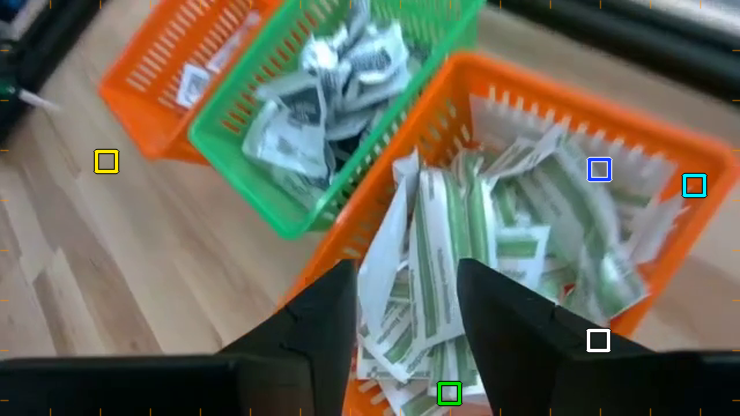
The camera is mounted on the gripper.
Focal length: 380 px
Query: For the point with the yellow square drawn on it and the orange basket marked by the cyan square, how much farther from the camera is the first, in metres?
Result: 0.222
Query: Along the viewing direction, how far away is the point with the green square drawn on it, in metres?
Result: 0.128
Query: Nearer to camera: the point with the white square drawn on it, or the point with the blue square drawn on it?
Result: point with the white square drawn on it
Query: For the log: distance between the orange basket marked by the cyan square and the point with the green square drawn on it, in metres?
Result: 0.110
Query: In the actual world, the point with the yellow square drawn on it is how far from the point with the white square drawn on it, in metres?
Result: 0.414
